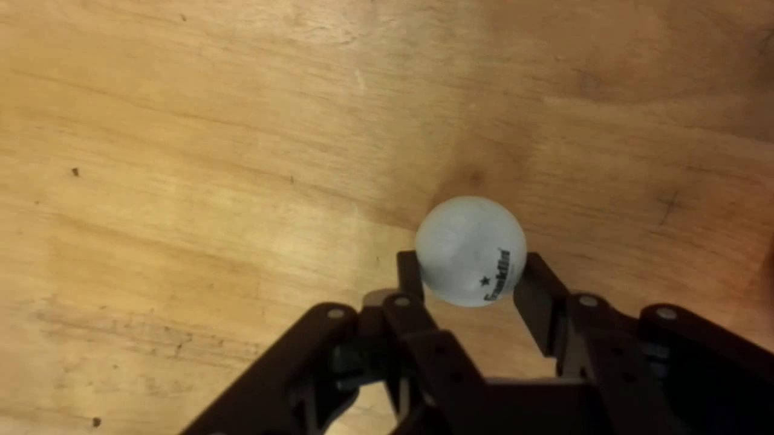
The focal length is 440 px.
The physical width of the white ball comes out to 4.0 centimeters.
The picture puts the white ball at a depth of 15.7 centimeters.
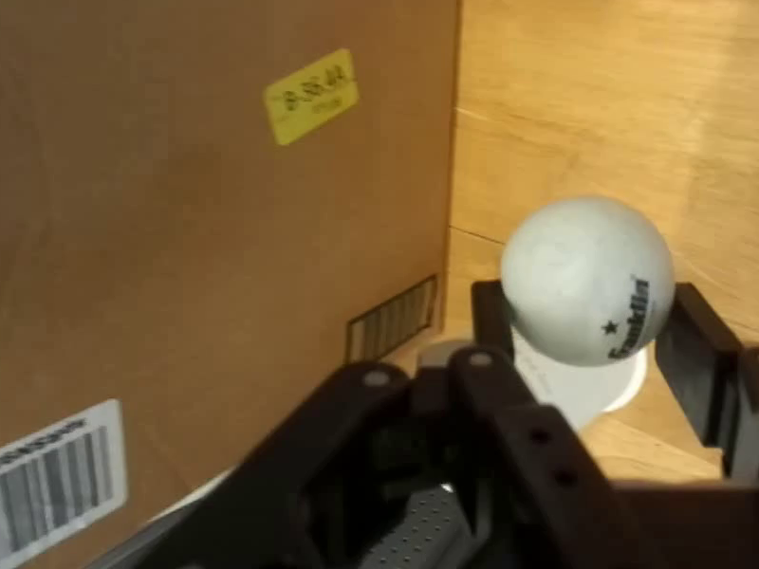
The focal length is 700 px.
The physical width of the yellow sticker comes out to 2.5 centimeters.
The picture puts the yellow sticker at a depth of 28.7 centimeters.
